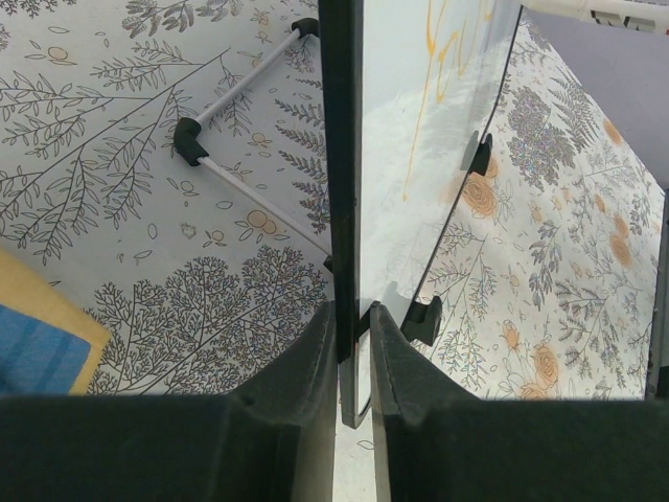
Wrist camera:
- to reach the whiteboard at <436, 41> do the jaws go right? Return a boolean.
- true
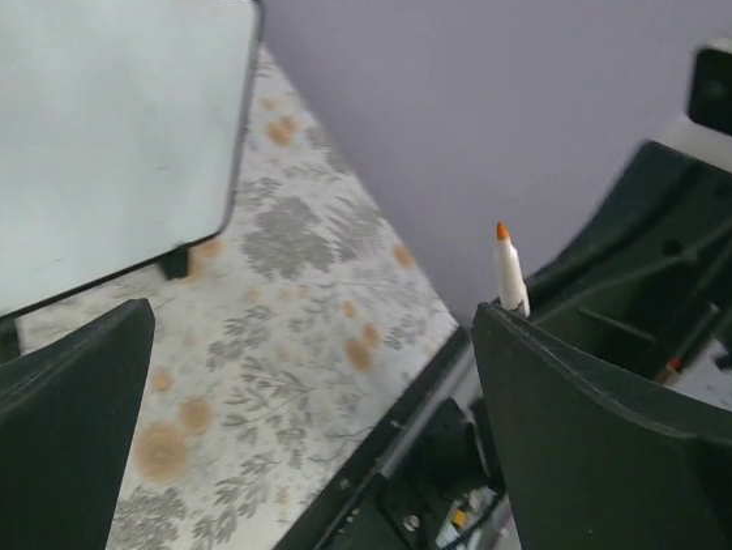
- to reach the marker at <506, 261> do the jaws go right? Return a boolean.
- true
